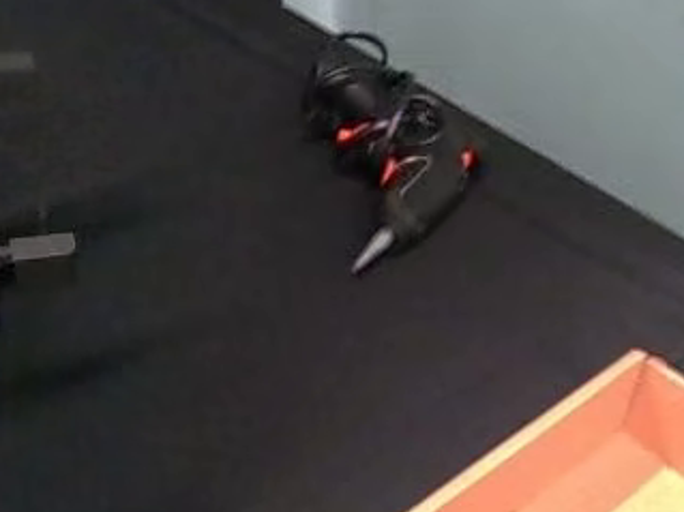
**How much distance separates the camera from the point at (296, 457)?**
~31.5 centimetres

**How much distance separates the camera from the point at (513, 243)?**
~42.3 centimetres

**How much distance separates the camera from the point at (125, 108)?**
~51.2 centimetres

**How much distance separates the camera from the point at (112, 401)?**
~33.2 centimetres

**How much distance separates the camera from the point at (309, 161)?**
~47.5 centimetres

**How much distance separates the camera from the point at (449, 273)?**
~40.3 centimetres

